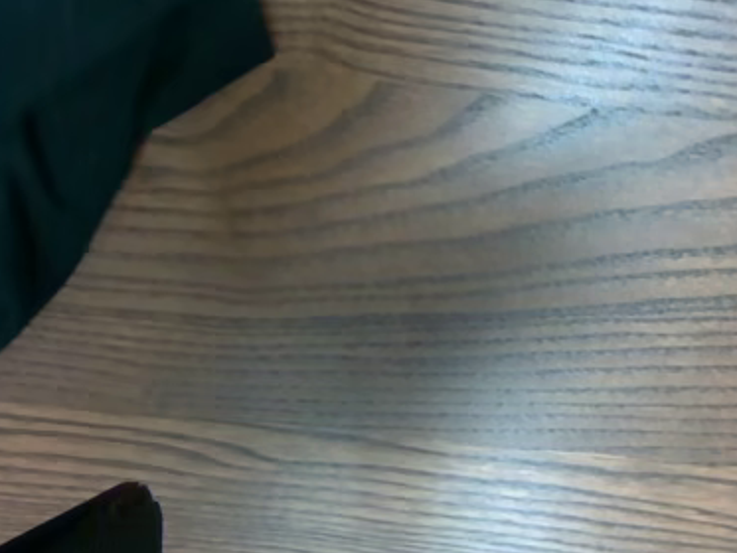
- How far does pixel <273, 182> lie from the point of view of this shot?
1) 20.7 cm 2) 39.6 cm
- 1
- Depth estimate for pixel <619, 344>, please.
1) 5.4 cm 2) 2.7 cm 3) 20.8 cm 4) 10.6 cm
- 3
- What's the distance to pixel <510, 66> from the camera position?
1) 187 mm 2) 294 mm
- 1
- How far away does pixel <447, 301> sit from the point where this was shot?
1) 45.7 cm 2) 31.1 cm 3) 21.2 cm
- 3
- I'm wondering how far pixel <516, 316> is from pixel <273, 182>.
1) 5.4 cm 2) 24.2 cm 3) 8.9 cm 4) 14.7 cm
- 3
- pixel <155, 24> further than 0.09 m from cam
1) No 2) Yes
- 2
